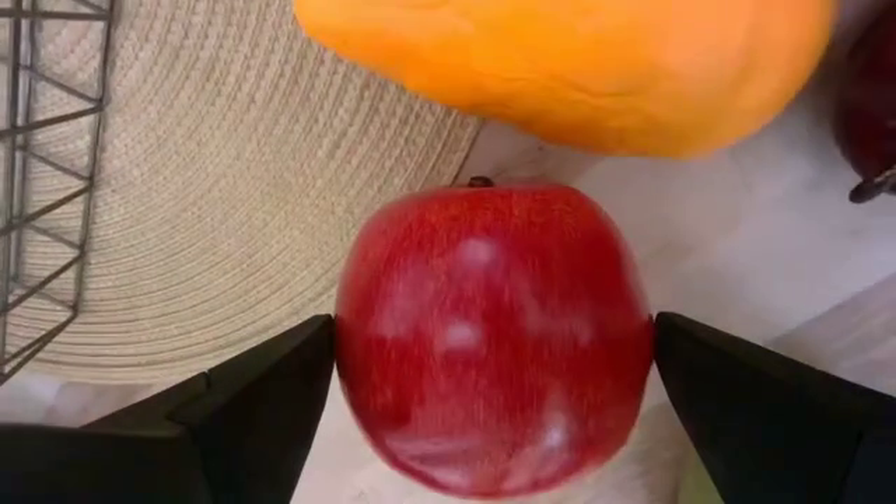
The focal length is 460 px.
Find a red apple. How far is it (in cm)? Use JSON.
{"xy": [490, 336], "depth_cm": 8.5}
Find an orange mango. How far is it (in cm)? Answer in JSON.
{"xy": [588, 70], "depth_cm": 8.4}
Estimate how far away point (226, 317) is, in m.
0.172
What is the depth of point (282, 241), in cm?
15.8
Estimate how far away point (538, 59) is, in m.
0.084
